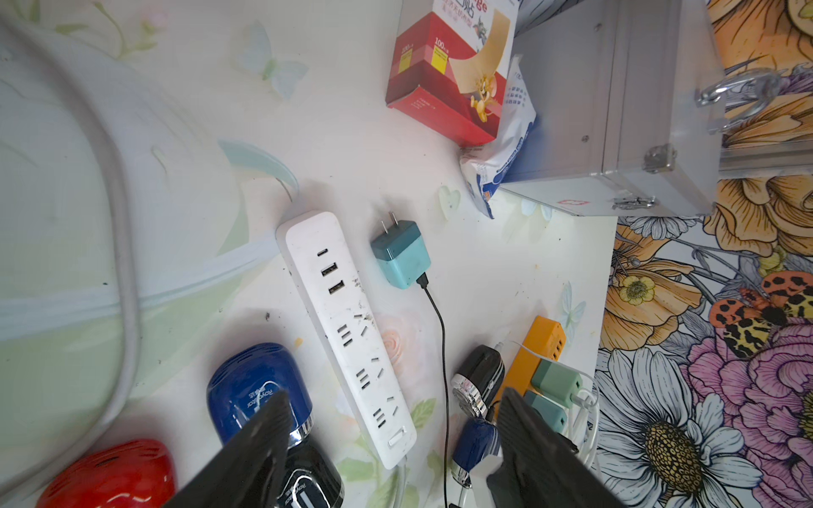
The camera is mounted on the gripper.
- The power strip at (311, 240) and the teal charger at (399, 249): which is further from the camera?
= teal charger
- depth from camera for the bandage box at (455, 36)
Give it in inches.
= 9.3
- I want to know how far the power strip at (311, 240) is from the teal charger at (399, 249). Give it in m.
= 0.074
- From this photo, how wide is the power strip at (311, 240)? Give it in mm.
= 43
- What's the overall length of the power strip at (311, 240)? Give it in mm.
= 222
